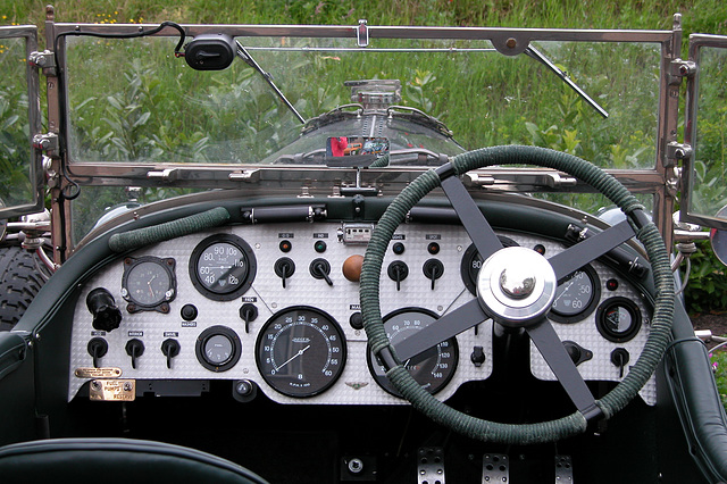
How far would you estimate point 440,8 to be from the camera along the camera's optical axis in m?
8.92

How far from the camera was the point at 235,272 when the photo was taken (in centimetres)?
312

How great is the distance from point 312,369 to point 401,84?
3.92ft

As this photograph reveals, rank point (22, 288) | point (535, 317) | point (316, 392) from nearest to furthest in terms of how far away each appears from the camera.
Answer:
point (535, 317)
point (316, 392)
point (22, 288)

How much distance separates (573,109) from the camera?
337cm

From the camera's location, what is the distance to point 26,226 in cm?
337

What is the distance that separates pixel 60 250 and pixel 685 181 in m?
2.44

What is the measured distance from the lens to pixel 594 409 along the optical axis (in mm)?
2266

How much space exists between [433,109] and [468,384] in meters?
1.12

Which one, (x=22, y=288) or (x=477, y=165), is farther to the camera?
(x=22, y=288)

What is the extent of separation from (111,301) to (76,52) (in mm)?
992

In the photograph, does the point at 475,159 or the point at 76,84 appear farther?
the point at 76,84

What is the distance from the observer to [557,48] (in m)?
3.33

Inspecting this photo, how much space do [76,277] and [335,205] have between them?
96cm

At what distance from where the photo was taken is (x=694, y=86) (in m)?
3.07

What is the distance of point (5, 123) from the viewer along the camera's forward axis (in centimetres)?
319

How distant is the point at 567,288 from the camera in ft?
9.96

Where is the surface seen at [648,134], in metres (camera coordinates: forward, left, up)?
(3.29, -1.10, 0.41)

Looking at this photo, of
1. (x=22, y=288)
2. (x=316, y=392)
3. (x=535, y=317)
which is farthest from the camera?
(x=22, y=288)

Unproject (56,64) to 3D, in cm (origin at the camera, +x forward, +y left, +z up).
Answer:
(325, 117, 68)

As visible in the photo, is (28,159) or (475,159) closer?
(475,159)

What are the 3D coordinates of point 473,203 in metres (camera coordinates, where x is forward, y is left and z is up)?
(2.54, -0.33, 0.11)

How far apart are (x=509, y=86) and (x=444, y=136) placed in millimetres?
320
